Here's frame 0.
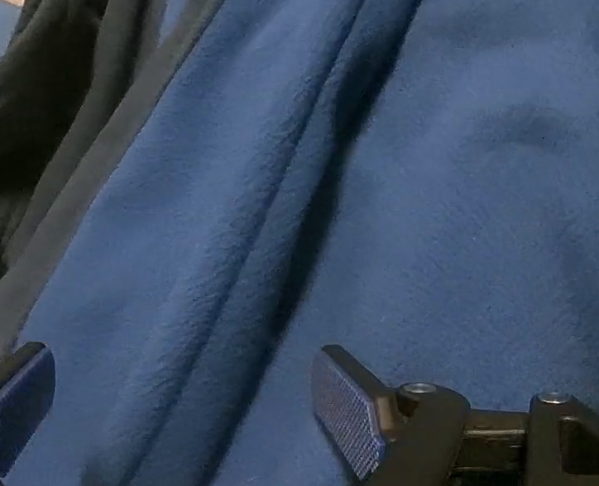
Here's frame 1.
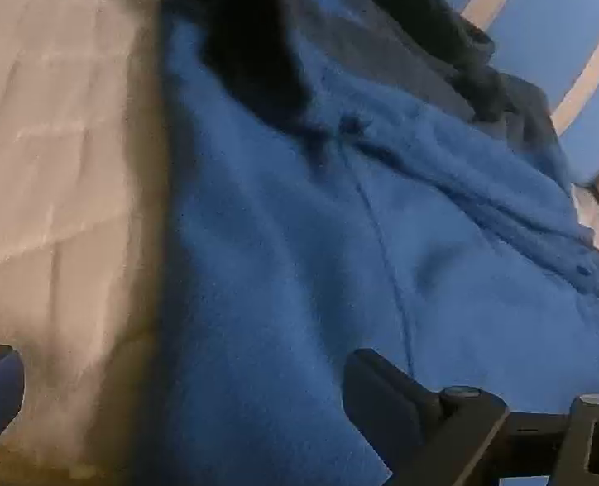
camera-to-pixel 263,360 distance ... 7.8 in
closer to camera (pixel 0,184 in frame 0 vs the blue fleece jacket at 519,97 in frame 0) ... the blue fleece jacket at 519,97 in frame 0
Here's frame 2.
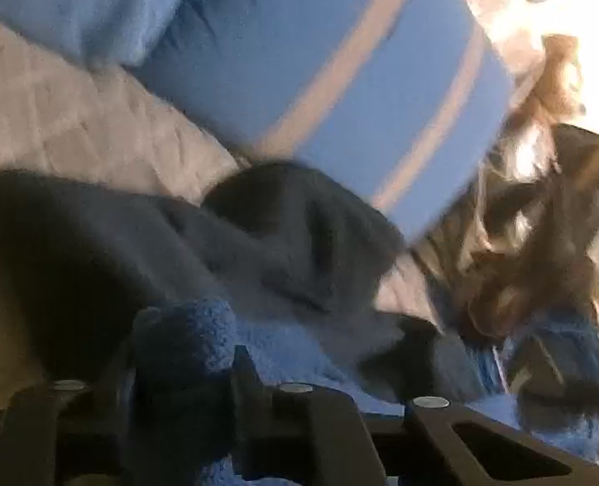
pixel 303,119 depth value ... 24.5 in
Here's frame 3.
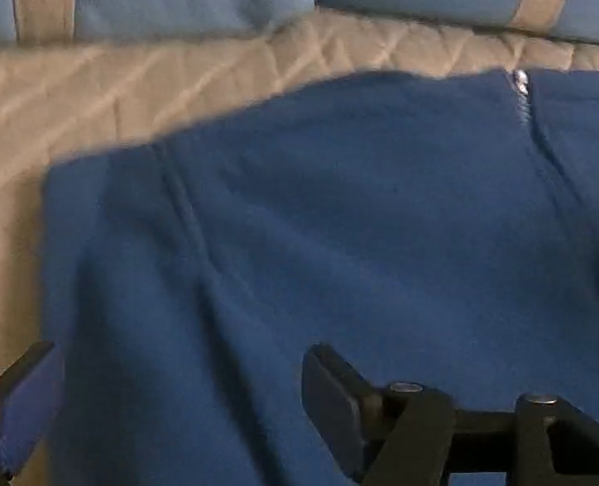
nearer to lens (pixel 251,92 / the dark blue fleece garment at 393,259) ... the dark blue fleece garment at 393,259
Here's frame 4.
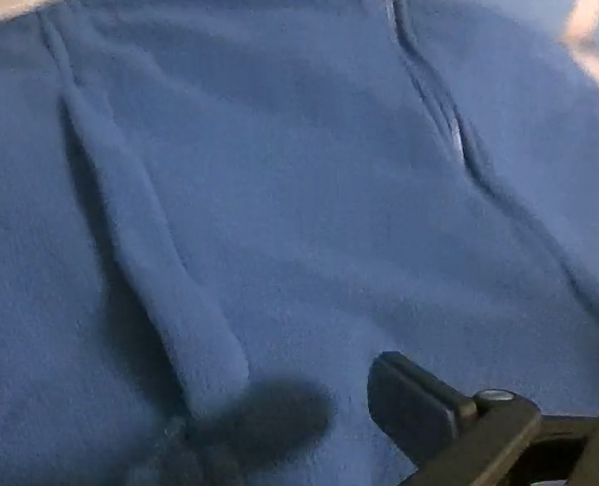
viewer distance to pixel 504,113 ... 13.4 in
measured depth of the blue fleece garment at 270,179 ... 9.9 in
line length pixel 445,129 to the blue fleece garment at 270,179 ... 4.3 in
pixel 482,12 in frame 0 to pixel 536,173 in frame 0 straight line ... 2.3 in
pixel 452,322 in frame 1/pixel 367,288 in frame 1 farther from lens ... pixel 452,322 in frame 1
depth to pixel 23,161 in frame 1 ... 7.9 in
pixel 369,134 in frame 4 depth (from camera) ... 11.3 in
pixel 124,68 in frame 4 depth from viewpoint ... 10.2 in
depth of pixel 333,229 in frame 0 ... 7.2 in
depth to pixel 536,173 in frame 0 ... 5.3 in
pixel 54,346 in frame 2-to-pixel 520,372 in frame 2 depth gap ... 27.4 in
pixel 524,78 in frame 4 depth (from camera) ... 14.8 in
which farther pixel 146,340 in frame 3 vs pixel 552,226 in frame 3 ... pixel 552,226 in frame 3
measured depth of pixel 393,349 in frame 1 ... 9.7 in
